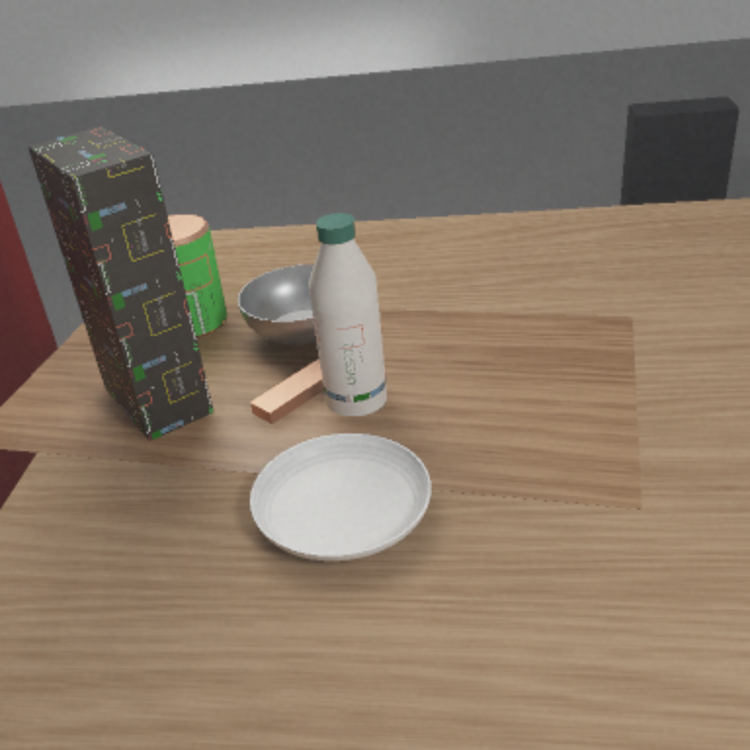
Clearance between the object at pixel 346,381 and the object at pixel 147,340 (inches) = 4
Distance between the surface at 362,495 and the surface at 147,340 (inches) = 8
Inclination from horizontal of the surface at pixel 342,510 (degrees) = 0
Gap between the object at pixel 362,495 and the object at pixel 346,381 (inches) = 2
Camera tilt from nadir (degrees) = 56
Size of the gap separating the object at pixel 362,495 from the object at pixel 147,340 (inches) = 4
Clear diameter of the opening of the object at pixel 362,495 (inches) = 5
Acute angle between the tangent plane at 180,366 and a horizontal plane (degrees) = 90
